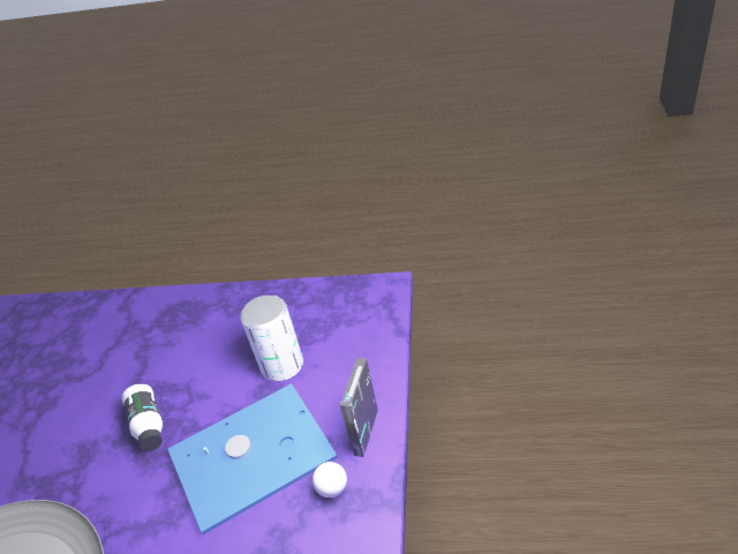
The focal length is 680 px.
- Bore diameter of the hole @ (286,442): 20 millimetres
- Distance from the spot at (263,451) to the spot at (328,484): 124 millimetres
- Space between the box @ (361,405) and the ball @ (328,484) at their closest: 31 millimetres
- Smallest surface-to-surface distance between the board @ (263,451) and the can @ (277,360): 14 millimetres
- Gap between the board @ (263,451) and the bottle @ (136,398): 11 millimetres
